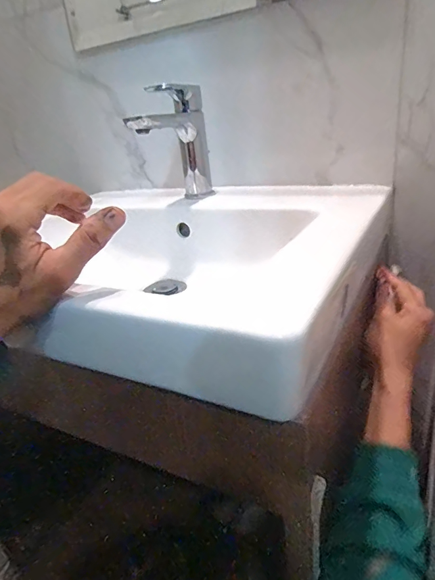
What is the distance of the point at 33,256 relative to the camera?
0.268m

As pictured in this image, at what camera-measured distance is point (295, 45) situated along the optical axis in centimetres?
55.4

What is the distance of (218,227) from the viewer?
21.90 inches

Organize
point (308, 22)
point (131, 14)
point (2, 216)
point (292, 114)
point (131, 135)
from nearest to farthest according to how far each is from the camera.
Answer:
point (2, 216) → point (308, 22) → point (292, 114) → point (131, 135) → point (131, 14)

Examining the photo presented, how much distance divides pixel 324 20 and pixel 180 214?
0.317 m

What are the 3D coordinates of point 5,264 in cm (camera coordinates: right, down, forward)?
(-14.3, -1.8, 26.6)

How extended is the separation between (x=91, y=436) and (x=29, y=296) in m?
0.173

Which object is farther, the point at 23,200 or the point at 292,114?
the point at 292,114

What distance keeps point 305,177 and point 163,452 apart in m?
0.438

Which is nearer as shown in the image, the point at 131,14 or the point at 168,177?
the point at 168,177

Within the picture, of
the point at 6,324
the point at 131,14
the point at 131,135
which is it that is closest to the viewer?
the point at 6,324

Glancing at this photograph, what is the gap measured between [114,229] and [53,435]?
0.703ft

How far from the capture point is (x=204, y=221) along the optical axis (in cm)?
56.8

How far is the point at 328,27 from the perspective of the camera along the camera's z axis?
1.686ft

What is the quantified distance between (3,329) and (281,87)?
1.687ft

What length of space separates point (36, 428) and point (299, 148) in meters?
0.511

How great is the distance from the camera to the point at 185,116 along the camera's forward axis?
1.761ft

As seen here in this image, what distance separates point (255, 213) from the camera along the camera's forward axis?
52.3 cm

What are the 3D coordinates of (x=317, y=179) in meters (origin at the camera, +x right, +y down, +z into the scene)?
(0.151, -0.166, 0.593)

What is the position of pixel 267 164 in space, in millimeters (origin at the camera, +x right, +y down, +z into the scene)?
(82, -205, 641)

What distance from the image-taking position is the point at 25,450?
361 mm

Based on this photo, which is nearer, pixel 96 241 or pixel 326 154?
pixel 96 241

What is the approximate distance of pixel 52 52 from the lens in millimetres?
732
